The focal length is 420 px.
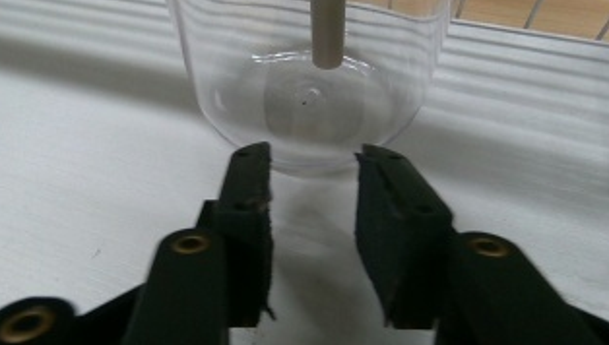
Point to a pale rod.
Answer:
[330, 0]

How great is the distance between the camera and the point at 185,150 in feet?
0.435

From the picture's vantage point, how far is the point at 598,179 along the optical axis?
12.6 centimetres

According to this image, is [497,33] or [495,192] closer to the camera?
[495,192]

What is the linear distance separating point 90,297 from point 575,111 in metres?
0.157

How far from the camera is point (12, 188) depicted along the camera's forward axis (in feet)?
0.412

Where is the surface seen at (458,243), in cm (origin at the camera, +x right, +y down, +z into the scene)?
(2.5, 1.2, 7.1)

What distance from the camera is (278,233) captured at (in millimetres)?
116

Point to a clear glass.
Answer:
(305, 61)

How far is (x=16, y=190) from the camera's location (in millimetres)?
125

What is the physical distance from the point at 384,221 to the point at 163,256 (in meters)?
0.041

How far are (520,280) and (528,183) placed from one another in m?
0.071

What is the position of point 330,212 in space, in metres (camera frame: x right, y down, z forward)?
(0.007, 0.011, 0.119)

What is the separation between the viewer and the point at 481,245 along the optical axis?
2.85 inches

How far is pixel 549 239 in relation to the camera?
11.5cm

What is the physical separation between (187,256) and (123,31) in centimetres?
13.8

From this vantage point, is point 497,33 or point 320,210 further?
point 497,33

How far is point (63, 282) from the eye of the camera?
4.27 inches

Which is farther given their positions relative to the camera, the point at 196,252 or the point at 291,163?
the point at 291,163
